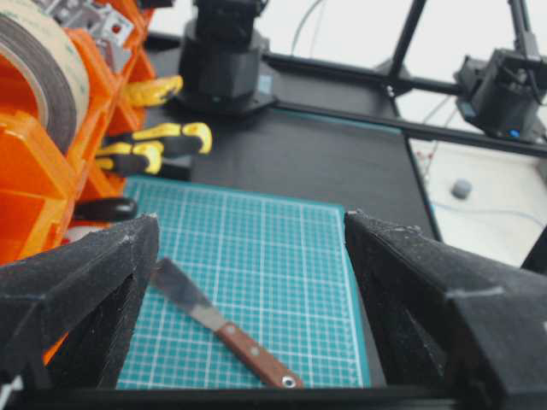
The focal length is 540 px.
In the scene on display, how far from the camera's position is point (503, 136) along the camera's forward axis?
104.6 centimetres

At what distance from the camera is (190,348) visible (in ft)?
1.707

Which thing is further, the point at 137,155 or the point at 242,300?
the point at 242,300

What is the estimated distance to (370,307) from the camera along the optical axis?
0.482ft

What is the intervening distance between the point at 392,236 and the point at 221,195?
1.938 ft

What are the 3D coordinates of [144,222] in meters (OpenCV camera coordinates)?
(-0.032, 0.006, 0.146)

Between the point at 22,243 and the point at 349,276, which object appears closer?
the point at 22,243

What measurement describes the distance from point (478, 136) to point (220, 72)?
1.723ft

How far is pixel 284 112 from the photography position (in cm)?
94.5

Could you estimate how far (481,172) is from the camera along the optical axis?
121.42 inches

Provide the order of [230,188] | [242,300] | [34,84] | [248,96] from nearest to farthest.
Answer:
1. [34,84]
2. [242,300]
3. [230,188]
4. [248,96]

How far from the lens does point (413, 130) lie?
1.015 m

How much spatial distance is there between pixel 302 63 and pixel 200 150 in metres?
0.715

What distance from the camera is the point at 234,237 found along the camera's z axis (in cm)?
65.2

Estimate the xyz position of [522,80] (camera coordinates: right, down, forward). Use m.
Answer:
(0.470, -0.219, 0.981)

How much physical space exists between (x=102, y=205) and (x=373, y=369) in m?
0.314

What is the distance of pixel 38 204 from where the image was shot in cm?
30.8

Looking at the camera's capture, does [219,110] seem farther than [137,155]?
Yes

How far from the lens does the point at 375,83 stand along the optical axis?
117.3 cm

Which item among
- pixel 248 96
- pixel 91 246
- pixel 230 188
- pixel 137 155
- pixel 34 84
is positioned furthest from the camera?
pixel 248 96

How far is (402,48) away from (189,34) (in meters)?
0.461

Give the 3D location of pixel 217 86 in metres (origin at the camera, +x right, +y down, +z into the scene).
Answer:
(-0.077, -0.193, 0.913)

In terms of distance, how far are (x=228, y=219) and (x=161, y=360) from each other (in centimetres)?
21.6
